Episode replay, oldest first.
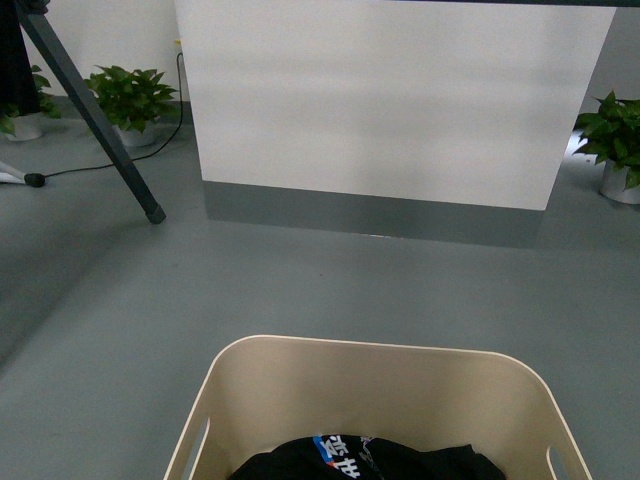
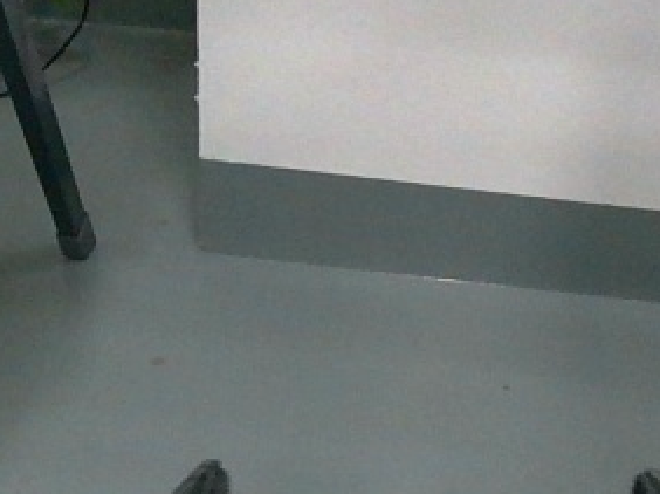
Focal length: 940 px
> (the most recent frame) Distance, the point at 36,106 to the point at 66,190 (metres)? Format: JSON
{"estimate_m": 0.144}
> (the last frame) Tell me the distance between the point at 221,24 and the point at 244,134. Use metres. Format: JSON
{"estimate_m": 0.132}
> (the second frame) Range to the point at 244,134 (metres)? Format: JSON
{"estimate_m": 1.123}
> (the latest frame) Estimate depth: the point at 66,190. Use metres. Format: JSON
{"estimate_m": 1.091}
